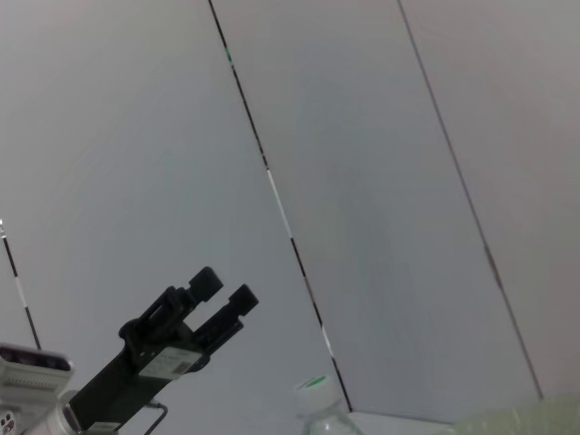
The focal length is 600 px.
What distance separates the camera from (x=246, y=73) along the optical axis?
98.0 centimetres

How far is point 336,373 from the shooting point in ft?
3.202

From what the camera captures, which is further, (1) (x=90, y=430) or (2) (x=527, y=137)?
(2) (x=527, y=137)

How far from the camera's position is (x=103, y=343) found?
0.849m

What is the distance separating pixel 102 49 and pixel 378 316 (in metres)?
0.569

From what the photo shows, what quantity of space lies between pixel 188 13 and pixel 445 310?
24.47 inches

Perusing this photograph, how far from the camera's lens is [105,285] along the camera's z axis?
862mm

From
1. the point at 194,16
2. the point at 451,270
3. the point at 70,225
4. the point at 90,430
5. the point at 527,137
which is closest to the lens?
the point at 90,430

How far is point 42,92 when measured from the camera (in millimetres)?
876

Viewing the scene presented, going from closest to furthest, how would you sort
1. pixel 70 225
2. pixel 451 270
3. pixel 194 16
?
pixel 451 270 → pixel 70 225 → pixel 194 16

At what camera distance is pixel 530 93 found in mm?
545

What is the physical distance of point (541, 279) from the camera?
58.8 centimetres

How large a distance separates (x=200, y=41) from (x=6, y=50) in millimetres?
284

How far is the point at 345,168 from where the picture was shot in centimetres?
81.8

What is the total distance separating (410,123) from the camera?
2.258ft

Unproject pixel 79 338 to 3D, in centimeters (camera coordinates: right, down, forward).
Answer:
(-28.8, 16.6, 83.8)

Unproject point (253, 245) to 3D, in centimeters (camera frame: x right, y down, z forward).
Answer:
(-5.9, 4.5, 95.8)

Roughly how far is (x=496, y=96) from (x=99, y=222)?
569 millimetres

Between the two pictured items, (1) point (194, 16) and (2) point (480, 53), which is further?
(1) point (194, 16)

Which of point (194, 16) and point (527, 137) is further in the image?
point (194, 16)

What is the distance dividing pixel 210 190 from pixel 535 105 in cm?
53.4

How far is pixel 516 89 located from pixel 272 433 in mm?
622

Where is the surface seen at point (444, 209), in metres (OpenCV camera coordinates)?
(0.173, -0.010, 0.675)
